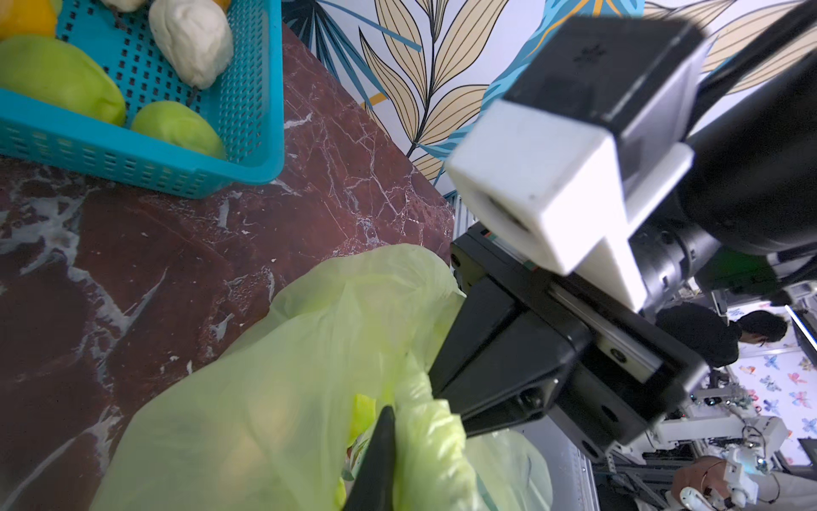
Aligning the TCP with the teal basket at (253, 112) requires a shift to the left.
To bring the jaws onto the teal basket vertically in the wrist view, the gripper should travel eight centimetres up.
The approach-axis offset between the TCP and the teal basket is twenty-five centimetres.
